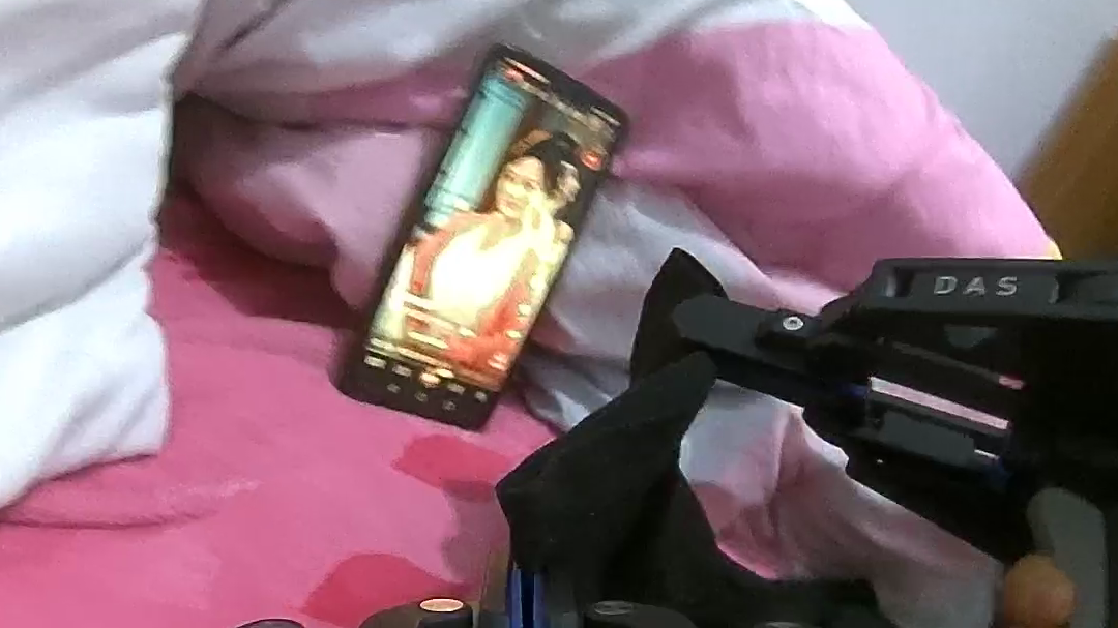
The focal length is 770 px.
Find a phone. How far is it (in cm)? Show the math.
Position in the image: (492, 230)
Edges: (404, 410), (564, 73)
Size in the image = √((564 - 404)² + (410 - 73)²) = 373 px
Real size ≈ 15.4 cm
Depth = focal length × real size / size in the image = 770 × 15.4 / 373 = 31.8 cm
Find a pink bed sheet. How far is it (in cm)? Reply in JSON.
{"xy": [296, 501], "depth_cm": 23.1}
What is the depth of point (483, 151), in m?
0.293
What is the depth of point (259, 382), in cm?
26.9
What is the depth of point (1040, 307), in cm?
14.0
